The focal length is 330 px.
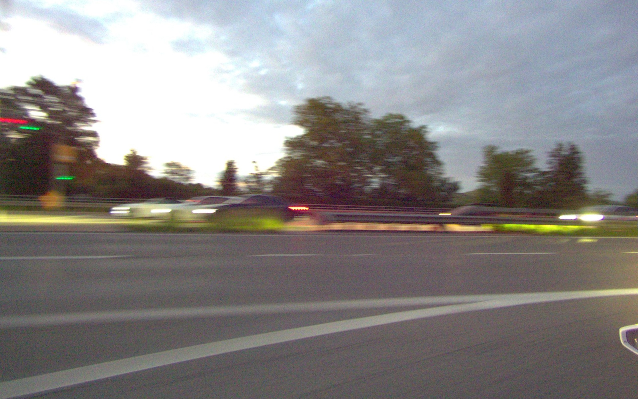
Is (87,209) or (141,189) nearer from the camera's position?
(87,209)

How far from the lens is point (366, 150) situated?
138 feet

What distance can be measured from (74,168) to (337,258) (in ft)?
107

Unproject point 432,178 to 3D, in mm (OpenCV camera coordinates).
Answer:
(13022, -2678, 38391)

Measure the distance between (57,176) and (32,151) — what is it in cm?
387

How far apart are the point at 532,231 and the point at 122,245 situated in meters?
16.7

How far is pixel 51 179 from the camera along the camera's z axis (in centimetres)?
2869

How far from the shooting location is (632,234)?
1575cm

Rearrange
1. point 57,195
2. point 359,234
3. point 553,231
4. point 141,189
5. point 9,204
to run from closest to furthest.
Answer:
point 359,234 < point 553,231 < point 9,204 < point 57,195 < point 141,189

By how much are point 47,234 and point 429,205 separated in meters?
36.2

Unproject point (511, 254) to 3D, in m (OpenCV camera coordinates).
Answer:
(5.17, 1.37, 8.90)

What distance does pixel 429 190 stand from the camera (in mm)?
40758

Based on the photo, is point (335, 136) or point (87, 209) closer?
point (87, 209)

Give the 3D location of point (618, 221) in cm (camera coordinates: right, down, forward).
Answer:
(1514, 94, 1665)

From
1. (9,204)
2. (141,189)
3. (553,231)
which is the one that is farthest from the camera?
(141,189)

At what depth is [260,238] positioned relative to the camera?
10.4 m

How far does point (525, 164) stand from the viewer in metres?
47.6

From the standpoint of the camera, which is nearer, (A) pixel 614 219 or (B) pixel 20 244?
(B) pixel 20 244

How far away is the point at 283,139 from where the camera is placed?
115 feet

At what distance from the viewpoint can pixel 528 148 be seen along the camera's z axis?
1936 inches

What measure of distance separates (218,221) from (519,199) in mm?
51071

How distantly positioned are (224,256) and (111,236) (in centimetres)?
434

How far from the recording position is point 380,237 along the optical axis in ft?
37.5
